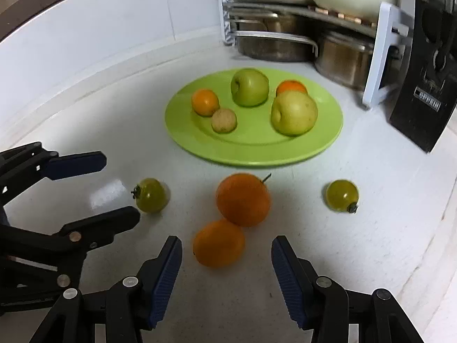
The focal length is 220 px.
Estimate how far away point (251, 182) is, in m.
0.153
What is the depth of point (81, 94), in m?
0.382
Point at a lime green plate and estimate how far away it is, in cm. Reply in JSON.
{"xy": [253, 144], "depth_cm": 21.8}
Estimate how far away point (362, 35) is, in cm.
24.9
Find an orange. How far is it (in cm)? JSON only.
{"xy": [218, 245], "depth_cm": 13.4}
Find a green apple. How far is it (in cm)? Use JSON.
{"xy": [249, 83], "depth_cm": 23.8}
